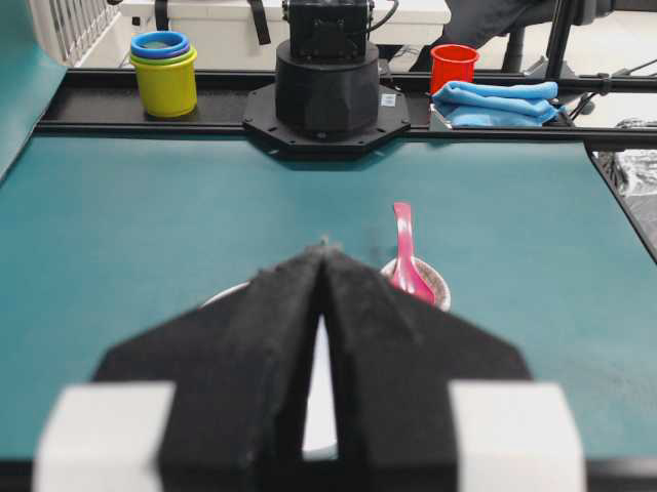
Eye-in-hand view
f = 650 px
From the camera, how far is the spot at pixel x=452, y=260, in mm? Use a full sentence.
Seen from the camera, the spot at pixel x=452, y=260 lies at a depth of 641 mm.
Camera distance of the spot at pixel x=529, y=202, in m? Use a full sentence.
The z-distance from the camera to the spot at pixel x=529, y=202 is 0.741 m.
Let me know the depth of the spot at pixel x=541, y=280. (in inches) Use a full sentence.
The spot at pixel x=541, y=280 lies at roughly 24.3 in from the camera.
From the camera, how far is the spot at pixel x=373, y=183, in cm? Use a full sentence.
The distance between the lens and the spot at pixel x=373, y=183 is 76.8 cm.
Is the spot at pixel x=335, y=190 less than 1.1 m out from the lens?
yes
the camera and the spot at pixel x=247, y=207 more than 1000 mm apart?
no
